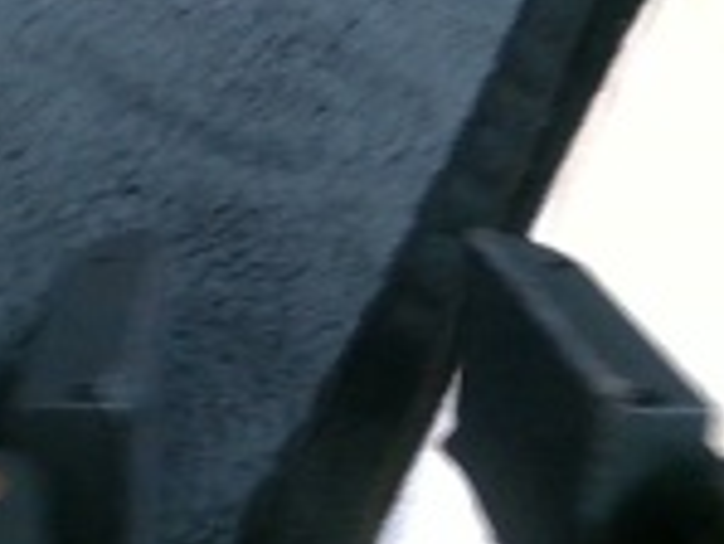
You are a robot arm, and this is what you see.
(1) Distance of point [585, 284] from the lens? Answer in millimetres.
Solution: approx. 92 millimetres
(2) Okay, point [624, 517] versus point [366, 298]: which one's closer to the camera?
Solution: point [624, 517]
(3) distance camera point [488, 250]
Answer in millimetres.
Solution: approx. 97 millimetres
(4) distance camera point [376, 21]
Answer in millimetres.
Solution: approx. 154 millimetres
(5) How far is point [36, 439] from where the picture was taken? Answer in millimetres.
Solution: approx. 71 millimetres
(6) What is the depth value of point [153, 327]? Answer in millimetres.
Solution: approx. 85 millimetres
